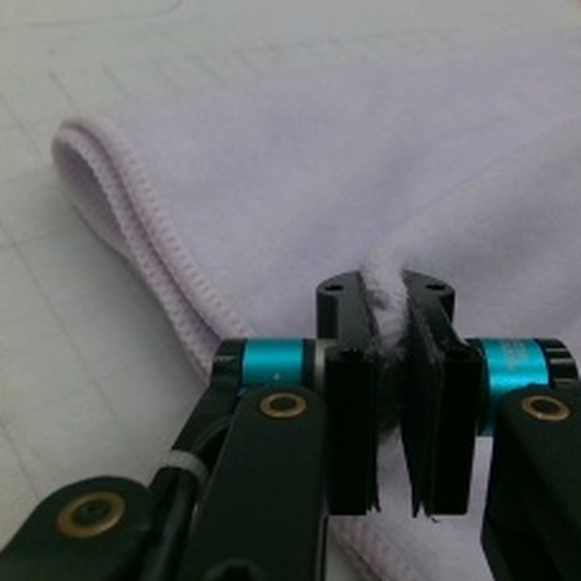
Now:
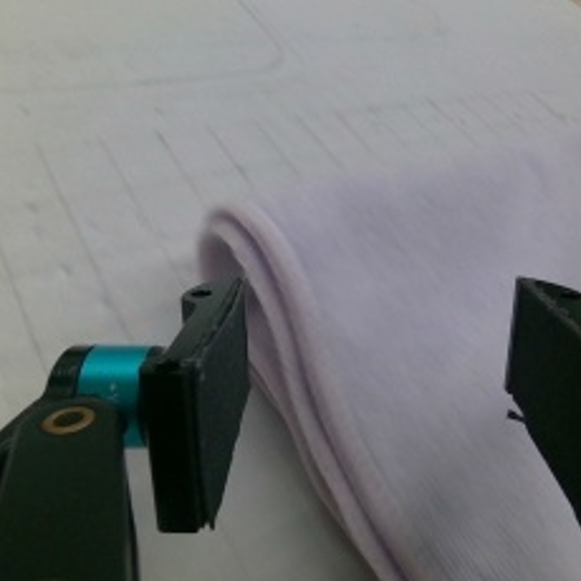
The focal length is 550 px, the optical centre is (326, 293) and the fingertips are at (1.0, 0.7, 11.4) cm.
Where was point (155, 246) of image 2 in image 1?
[47, 176]
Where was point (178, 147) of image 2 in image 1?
[71, 85]
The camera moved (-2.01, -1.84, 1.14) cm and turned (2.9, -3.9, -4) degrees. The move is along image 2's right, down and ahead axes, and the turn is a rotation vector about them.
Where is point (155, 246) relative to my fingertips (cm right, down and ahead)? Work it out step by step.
In image 1: (47, 176)
Lens distortion: small
Corrected for the turn = (47, 176) rotated by (-2.9, 3.9, 4) degrees = (102, 191)
Shift in y = 191 - 246 = -55 px
Pixels from centre = 191 - 293 = -102 px
Depth = (focal length * move down - pixels from centre * move ahead) / shift = (550 * (-1.84) - (-102) * 1.14) / (-55) = (-1012 - (-116.28)) / (-55) = -895.72 / (-55) = 16.3 cm
Right of the camera = (x - centre x) * depth / focal length = (155 - 326) * 16.3 / 550 = -5.1 cm
Down from the camera = (y - centre y) * depth / focal length = (246 - 293) * 16.3 / 550 = -1.4 cm
Offset = (right, down, depth) - fingertips = (-5.1, -1.4, 16.3) - (1.0, 0.7, 11.4) = (-6.1, -2.1, 4.9) cm
Is that point where the fingertips would close? no
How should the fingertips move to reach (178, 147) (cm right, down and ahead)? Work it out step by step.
In image 1: (71, 85)
Lens distortion: small
Corrected for the turn = (71, 85) rotated by (-2.9, 3.9, 4) degrees = (133, 106)
Shift in x = 133 - 178 = -45 px
Pixels from centre = 133 - 326 = -193 px
Depth = (focal length * move right - pixels from centre * move ahead) / shift = (550 * (-2.01) - (-193) * 1.14) / (-45) = (-1105.5 - (-220.02)) / (-45) = -885.48 / (-45) = 19.7 cm
Right of the camera = (x - centre x) * depth / focal length = (178 - 326) * 19.7 / 550 = -5.3 cm
Down from the camera = (y - centre y) * depth / focal length = (147 - 293) * 19.7 / 550 = -5.2 cm
Offset = (right, down, depth) - fingertips = (-5.3, -5.2, 19.7) - (1.0, 0.7, 11.4) = (-6.3, -5.9, 8.3) cm
Is that point where the fingertips would close? no
